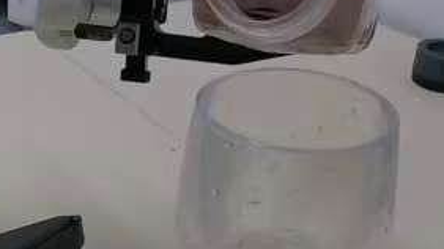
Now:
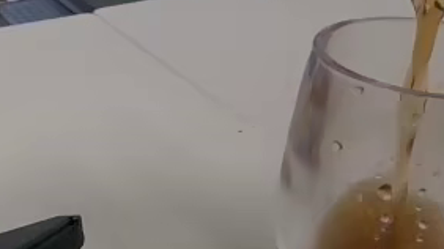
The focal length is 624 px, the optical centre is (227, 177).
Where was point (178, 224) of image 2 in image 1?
[110, 246]
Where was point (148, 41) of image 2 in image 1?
[87, 60]
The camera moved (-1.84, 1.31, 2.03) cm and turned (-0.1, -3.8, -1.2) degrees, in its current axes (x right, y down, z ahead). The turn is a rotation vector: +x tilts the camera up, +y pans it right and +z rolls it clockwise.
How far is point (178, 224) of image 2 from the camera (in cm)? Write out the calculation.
In image 1: (110, 246)
Lens distortion: small
Corrected for the turn = (110, 246) rotated by (0.1, 3.8, 1.2) degrees = (151, 242)
Shift in x = 151 - 178 = -27 px
Pixels from centre = 151 - 227 = -76 px
Depth = (focal length * move right - pixels from centre * move ahead) / shift = (624 * (-1.84) - (-76) * 2.03) / (-27) = (-1148.16 - (-154.28)) / (-27) = -993.88 / (-27) = 36.8 cm
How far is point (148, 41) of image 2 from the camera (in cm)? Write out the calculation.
In image 1: (87, 60)
Lens distortion: small
Corrected for the turn = (87, 60) rotated by (0.1, 3.8, 1.2) degrees = (132, 58)
Shift in y = 58 - 41 = 17 px
Pixels from centre = 58 - 177 = -119 px
Depth = (focal length * move down - pixels from centre * move ahead) / shift = (624 * 1.31 - (-119) * 2.03) / 17 = (817.44 - (-241.57)) / 17 = 1059.01 / 17 = 62.3 cm
